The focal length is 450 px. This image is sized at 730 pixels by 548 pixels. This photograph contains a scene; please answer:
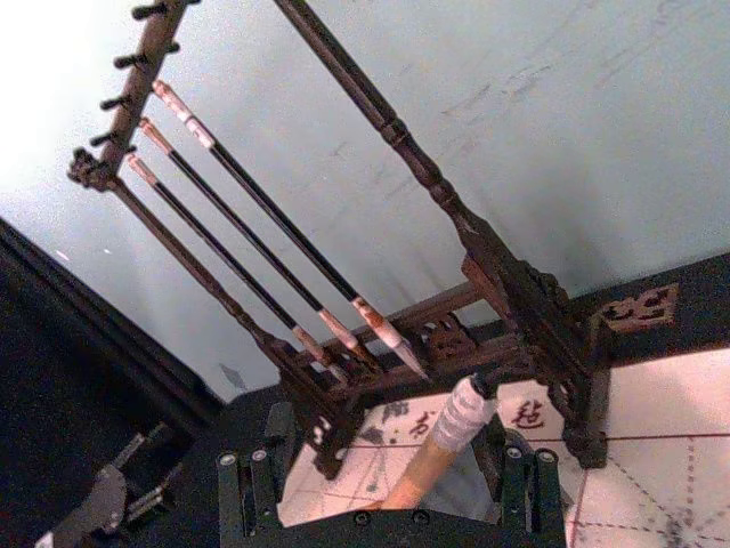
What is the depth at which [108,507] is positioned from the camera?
405 mm

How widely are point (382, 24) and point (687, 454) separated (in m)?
0.313

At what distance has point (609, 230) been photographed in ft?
1.085

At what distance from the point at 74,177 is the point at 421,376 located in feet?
1.167

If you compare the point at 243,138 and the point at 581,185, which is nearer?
the point at 581,185

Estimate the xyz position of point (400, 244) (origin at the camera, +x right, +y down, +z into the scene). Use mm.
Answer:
(38, -29, 443)

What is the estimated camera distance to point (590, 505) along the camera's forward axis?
229 mm

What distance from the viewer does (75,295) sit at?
94.9 cm

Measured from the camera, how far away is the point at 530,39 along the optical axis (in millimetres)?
276

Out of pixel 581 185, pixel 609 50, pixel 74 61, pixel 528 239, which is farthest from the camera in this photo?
pixel 74 61

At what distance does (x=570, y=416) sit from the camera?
244 millimetres

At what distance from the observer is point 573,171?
31.6 cm

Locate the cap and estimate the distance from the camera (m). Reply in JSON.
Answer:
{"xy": [460, 417], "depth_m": 0.147}

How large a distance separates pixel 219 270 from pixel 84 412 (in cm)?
53.1

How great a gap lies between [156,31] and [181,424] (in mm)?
912

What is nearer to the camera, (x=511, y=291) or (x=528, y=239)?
(x=511, y=291)

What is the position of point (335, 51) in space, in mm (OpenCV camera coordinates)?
(-13, -109, 219)

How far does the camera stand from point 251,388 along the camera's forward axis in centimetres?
90.2
